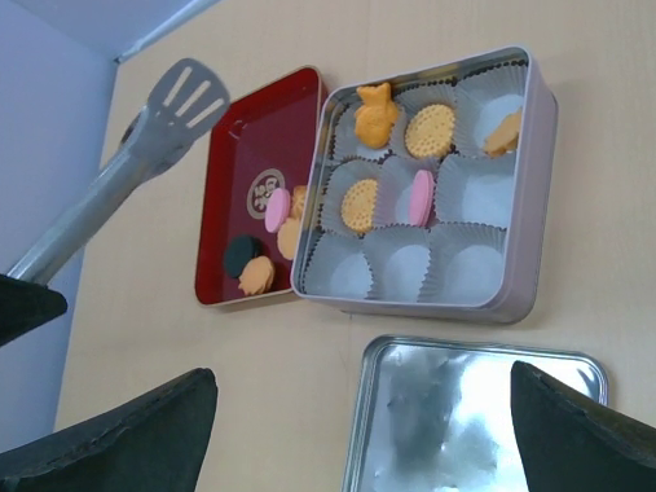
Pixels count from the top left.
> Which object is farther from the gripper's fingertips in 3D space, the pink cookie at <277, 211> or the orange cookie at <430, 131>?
pink cookie
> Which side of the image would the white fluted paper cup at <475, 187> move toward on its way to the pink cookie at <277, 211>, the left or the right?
left
